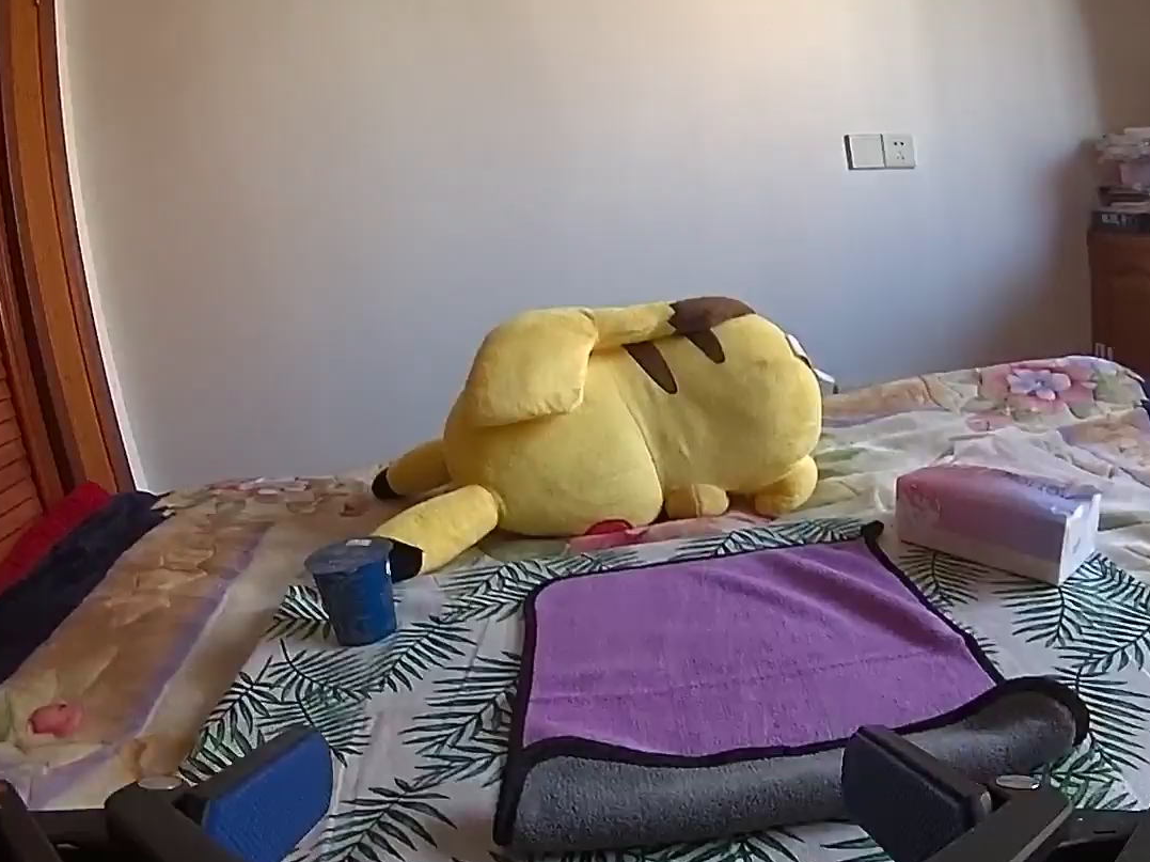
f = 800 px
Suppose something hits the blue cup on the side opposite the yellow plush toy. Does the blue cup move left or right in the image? right
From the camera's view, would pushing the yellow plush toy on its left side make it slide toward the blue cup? no
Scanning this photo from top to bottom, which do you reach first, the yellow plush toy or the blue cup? the yellow plush toy
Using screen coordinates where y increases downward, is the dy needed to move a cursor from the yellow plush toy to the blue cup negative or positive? positive
